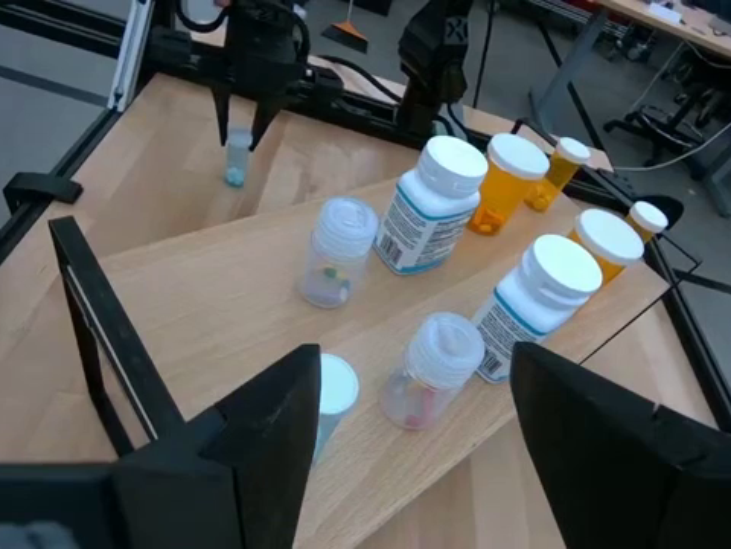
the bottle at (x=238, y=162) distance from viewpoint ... 20.7 in
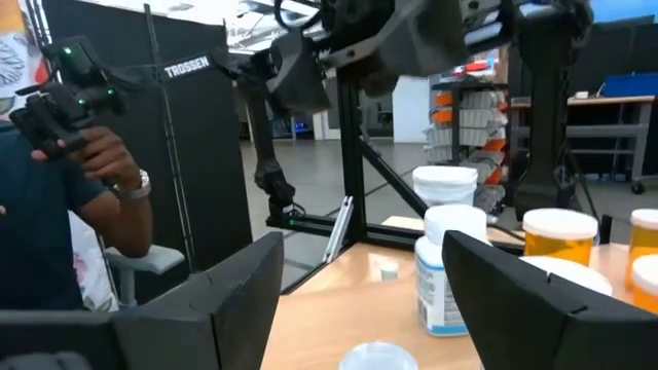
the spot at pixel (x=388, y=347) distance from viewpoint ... 5.3 in
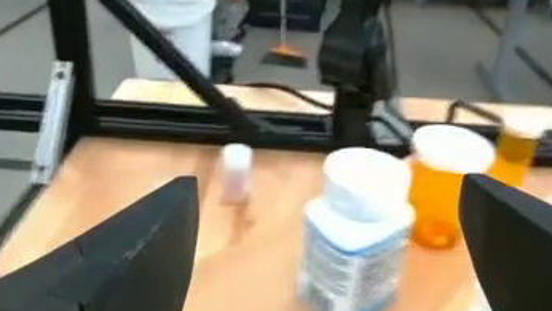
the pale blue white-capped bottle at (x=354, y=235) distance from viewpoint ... 9.4 in
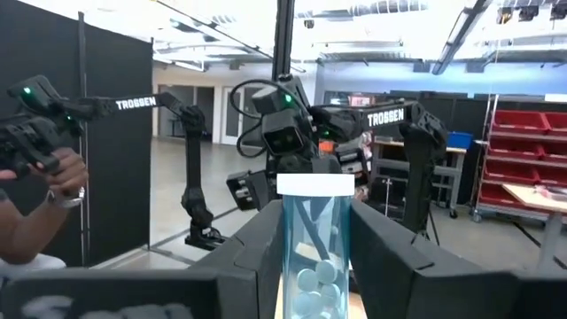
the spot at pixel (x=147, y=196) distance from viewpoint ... 93.8 in
